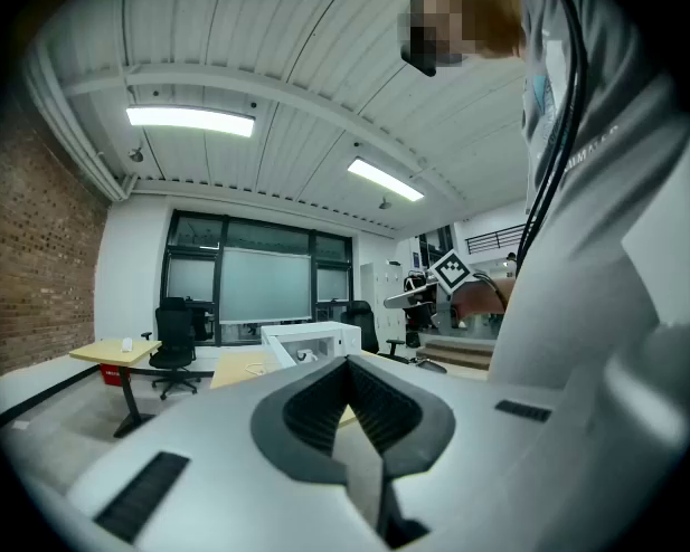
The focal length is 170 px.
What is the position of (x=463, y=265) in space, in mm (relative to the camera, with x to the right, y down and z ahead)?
(234, -20, 290)

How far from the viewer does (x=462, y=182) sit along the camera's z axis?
7.979 ft

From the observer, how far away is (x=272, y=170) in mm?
2147

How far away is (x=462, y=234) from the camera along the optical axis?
23.961 feet

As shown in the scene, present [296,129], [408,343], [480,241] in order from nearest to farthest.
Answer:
1. [296,129]
2. [408,343]
3. [480,241]

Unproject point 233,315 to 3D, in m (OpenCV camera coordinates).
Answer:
(-2.002, 0.719, 2.655)

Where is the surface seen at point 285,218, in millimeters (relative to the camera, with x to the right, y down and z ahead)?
(-1173, -1136, 3109)

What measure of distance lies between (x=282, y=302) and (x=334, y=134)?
9.600 ft

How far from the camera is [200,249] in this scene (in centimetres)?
239.9

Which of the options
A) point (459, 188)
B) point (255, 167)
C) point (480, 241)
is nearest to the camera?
point (255, 167)

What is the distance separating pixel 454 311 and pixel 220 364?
1333 millimetres

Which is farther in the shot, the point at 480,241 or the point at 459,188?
the point at 480,241

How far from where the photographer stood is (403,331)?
3.781 metres

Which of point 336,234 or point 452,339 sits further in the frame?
point 336,234

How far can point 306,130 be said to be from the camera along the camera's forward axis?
1531 mm

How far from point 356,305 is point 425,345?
2.207 meters

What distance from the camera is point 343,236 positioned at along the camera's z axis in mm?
4268

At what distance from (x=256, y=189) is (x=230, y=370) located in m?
2.833

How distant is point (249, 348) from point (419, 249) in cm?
540.5

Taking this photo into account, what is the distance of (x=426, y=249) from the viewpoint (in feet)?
18.836

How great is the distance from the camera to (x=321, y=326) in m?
0.942

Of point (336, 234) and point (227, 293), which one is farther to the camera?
point (336, 234)

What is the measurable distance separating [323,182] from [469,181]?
261.9 centimetres
